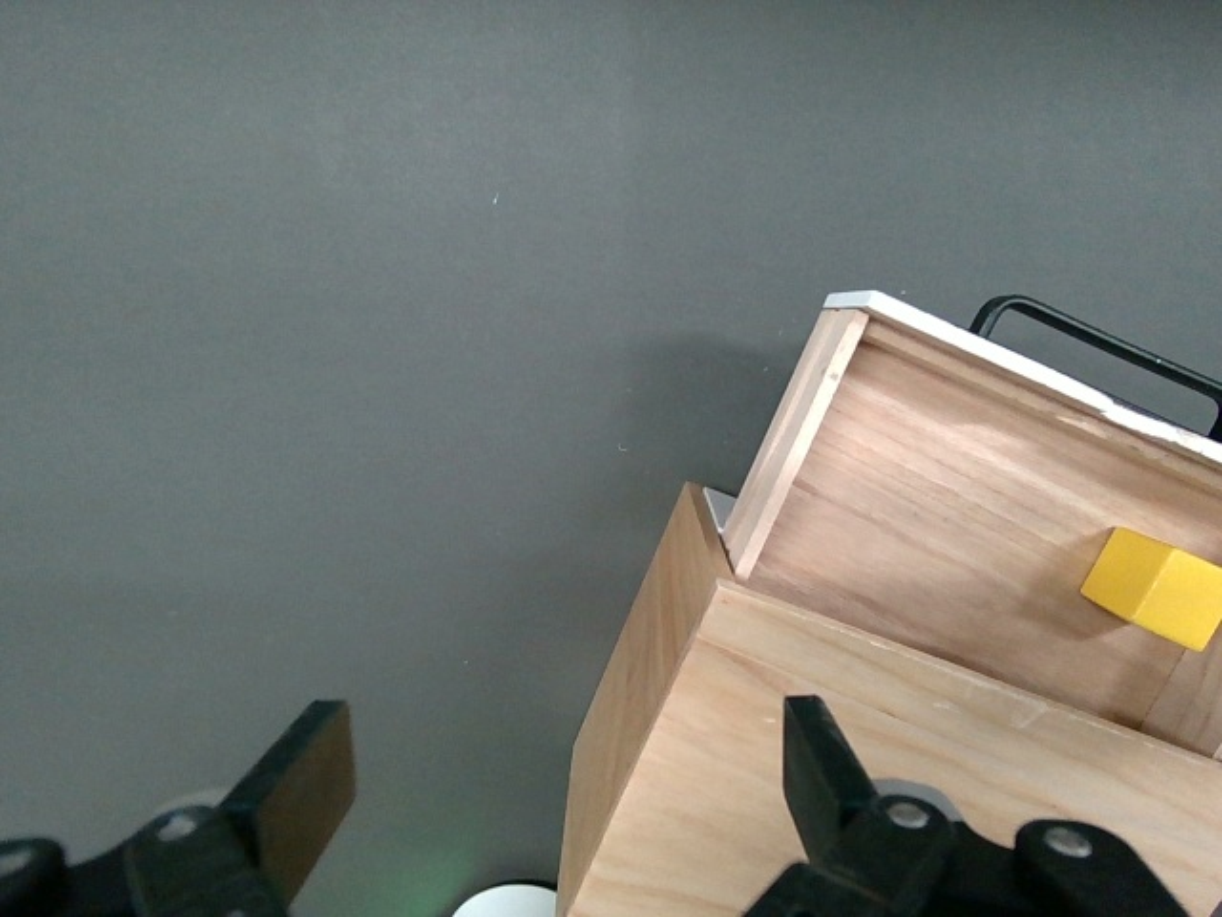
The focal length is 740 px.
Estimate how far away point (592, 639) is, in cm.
60.2
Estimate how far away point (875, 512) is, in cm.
43.4
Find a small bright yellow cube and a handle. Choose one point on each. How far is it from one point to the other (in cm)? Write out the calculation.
Small bright yellow cube: pixel (1159, 587), depth: about 40.1 cm
Handle: pixel (1028, 306), depth: about 39.2 cm
Difference in the image plane: about 17.0 cm
Depth difference = 40.1 - 39.2 = 0.9 cm
Total distance = sqrt(difference in the image plane^2 + depth difference^2) = sqrt(17.0^2 + 0.9^2) = 17.0 cm
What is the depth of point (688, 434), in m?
0.563
